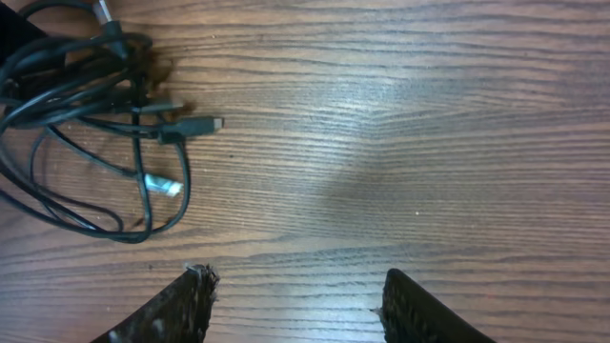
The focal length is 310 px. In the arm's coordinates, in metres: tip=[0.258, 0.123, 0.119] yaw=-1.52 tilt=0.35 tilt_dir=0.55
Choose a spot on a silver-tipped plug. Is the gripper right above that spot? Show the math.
Silver-tipped plug: pixel (203, 124)
Spot straight below the gripper: (334, 197)
Error right in the image ≈ -0.098 m
Error up in the image ≈ 0.052 m
Image right, in the arm's axes = (cos(yaw), sin(yaw)) = (cos(-1.52), sin(-1.52)) = (0.051, -0.999)
Image up, in the arm's axes = (-sin(yaw), cos(yaw)) = (0.999, 0.051)
Move = error right × image right + error up × image up = -0.098 × (0.051, -0.999) + 0.052 × (0.999, 0.051) = (0.047, 0.101) m
New position = tip + move = (0.258, 0.123) + (0.047, 0.101) = (0.305, 0.224) m
Length of the move = √(0.047² + 0.101²) = 0.111 m
Lined up (within 0.02 m)? 0.111 ≥ 0.02, so no
